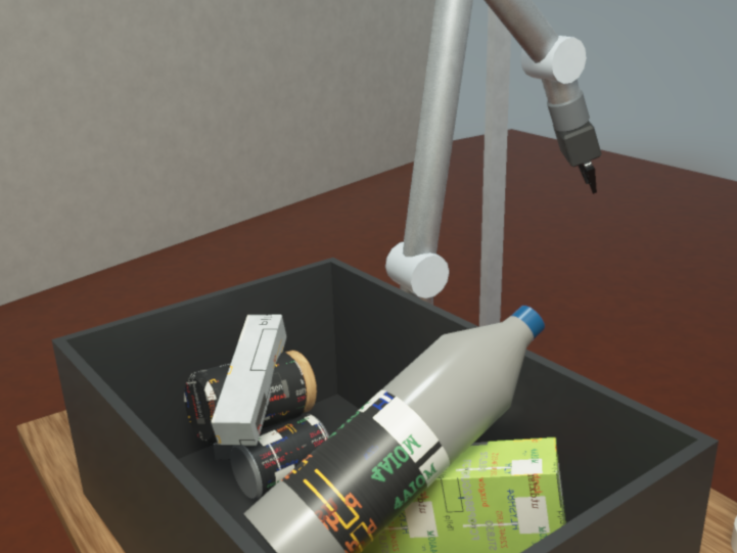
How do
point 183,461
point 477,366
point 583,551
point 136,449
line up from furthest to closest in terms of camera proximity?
point 183,461 → point 136,449 → point 477,366 → point 583,551

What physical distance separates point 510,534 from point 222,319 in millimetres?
507

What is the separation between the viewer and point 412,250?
1.289 m

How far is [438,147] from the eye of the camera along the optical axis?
1.235 m

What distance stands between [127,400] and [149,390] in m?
0.030

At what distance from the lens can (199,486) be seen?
2.218 feet

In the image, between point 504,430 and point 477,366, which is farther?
point 504,430

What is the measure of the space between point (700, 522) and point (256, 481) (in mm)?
490

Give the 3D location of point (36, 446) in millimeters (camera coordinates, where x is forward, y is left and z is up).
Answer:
(1127, 465, -238)

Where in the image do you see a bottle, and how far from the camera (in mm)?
(393,449), 653 mm

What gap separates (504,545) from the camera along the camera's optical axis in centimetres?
71.0

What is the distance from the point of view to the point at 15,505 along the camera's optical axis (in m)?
2.461

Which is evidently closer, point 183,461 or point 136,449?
point 136,449

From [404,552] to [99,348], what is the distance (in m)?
0.457

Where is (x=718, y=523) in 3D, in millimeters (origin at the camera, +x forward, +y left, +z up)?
(937, -408, -289)

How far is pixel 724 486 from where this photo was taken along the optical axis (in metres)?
2.447

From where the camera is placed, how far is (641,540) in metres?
0.679

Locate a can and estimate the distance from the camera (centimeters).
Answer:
(275,454), 97.0 centimeters

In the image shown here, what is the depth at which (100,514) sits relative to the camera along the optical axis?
0.974 meters

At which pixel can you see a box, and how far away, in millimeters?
(249, 381), 944 millimeters
